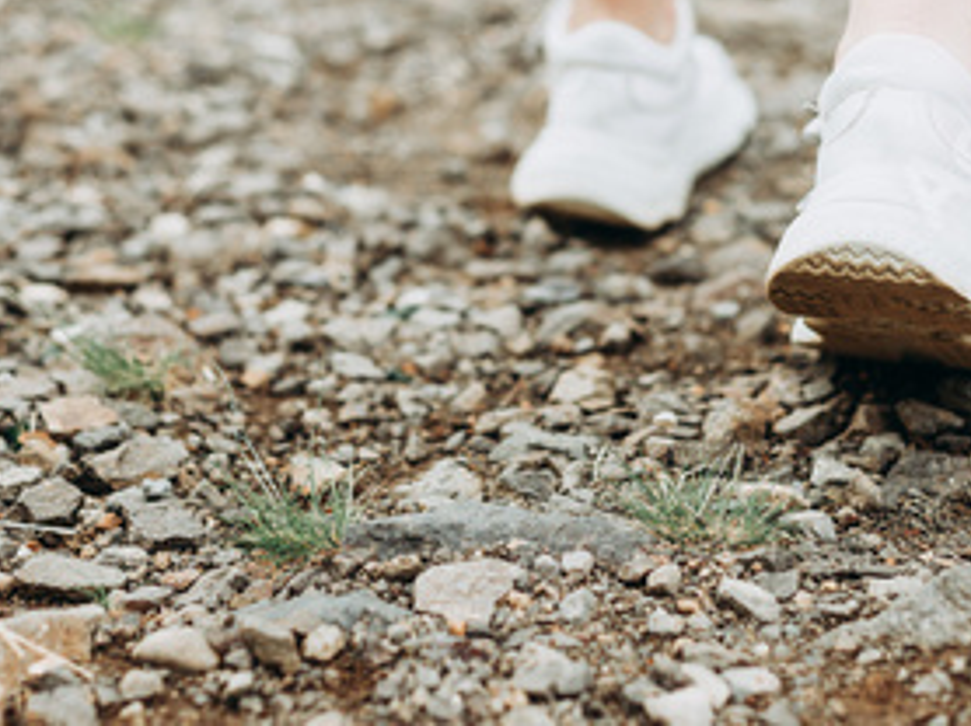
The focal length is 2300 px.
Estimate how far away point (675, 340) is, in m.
1.039
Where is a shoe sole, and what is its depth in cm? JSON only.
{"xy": [885, 308], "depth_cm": 86.8}
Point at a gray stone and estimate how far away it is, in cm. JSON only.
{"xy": [497, 532], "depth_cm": 85.8}
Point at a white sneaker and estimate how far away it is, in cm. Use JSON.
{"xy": [913, 214], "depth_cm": 84.1}
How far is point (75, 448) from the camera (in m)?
0.938
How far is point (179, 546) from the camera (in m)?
0.871
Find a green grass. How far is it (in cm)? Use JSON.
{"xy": [703, 507], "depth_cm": 86.1}
